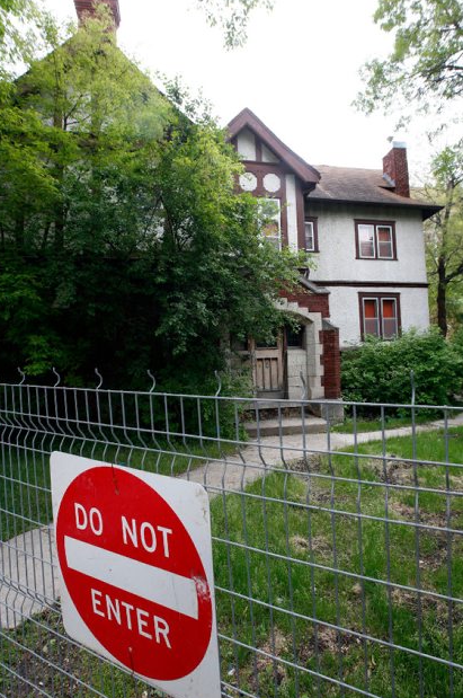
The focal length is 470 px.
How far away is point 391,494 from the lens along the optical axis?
491cm

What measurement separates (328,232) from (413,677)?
15550 mm

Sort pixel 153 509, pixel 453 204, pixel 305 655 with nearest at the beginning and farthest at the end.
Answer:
1. pixel 153 509
2. pixel 305 655
3. pixel 453 204

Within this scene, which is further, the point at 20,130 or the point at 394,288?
the point at 394,288

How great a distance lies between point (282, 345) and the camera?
13.3 m

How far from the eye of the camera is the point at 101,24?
34.0 feet

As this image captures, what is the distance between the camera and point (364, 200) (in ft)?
54.8

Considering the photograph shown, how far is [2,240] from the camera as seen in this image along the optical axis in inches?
370

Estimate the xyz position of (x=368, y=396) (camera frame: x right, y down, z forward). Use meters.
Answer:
(3.98, 1.36, 13.35)

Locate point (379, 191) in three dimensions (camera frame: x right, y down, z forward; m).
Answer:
(5.77, -6.16, 17.89)

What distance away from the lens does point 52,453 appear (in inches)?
79.2

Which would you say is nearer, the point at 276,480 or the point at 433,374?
the point at 276,480

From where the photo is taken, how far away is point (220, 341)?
34.2ft

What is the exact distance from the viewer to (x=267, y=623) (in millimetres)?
3232

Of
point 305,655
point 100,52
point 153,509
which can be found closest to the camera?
point 153,509

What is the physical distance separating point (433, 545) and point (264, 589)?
1.76 m

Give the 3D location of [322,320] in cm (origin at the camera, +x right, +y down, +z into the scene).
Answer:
(253, -78, 1280)

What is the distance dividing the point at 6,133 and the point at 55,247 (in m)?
2.16

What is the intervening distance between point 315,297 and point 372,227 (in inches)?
246

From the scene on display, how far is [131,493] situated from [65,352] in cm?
795

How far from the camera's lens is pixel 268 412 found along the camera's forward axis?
40.2ft

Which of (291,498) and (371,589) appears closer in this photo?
(371,589)

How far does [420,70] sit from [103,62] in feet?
33.9
